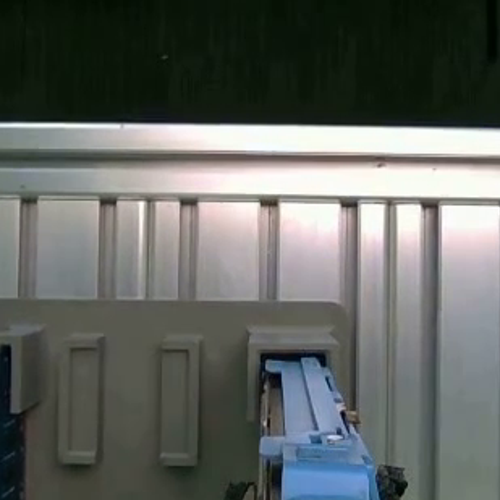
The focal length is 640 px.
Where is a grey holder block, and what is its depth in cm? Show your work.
Pixel: (80, 374)
Edges: (77, 465), (81, 334)
Apparent span = √((81 - 77)² + (465 - 334)²) = 131 px
Actual span ≈ 6.0 cm
Distance from the camera = focal length × actual span / apparent span = 640 × 6.0 / 131 = 29.3 cm
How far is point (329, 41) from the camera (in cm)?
111.5
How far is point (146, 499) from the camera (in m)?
0.30
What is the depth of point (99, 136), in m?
0.32
